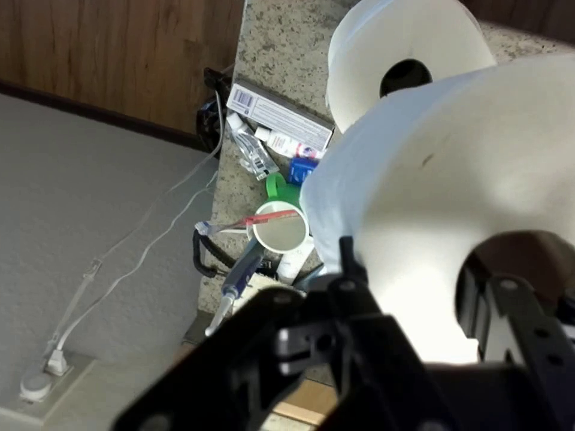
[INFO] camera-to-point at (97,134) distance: 4.7 feet.
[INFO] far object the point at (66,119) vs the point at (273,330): The point at (66,119).
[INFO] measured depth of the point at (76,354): 2.2 feet.
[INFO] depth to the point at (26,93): 5.2 feet.
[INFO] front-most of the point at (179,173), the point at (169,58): The point at (179,173).
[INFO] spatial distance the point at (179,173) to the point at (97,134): 1.1 feet.
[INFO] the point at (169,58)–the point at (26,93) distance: 1.8 feet.
